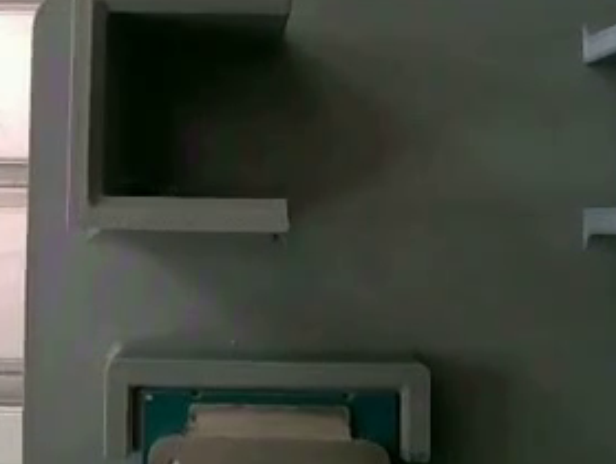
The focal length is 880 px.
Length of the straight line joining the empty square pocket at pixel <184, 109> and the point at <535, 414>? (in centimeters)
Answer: 8.9
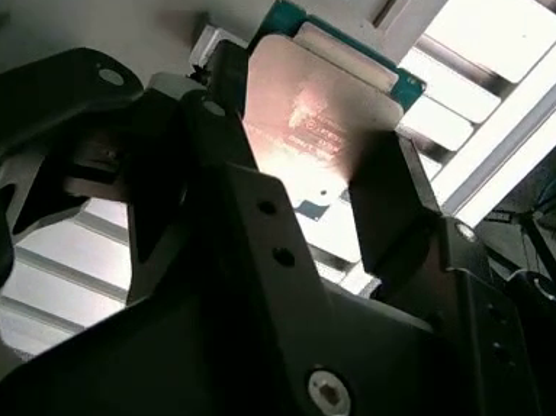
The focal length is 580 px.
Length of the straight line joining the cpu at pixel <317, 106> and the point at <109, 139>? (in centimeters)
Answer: 6.0
